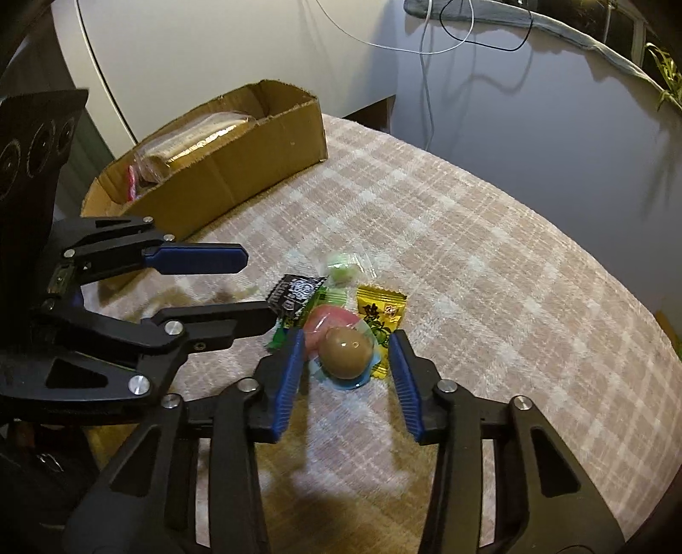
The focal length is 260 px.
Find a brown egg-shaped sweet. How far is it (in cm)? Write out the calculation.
Location: (344, 350)
Edge pixels: (323, 338), (365, 367)
Apparent size = √((365 − 323)² + (367 − 338)²) = 51 px
Actual size ≈ 2.6 cm
Distance from the camera = focal length × actual size ÷ apparent size = 260 × 2.6 ÷ 51 = 13.3 cm
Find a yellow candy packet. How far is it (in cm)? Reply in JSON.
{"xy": [382, 308], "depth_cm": 13.9}
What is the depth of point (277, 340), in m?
0.145
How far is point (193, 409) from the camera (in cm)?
6.5
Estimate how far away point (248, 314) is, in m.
0.107
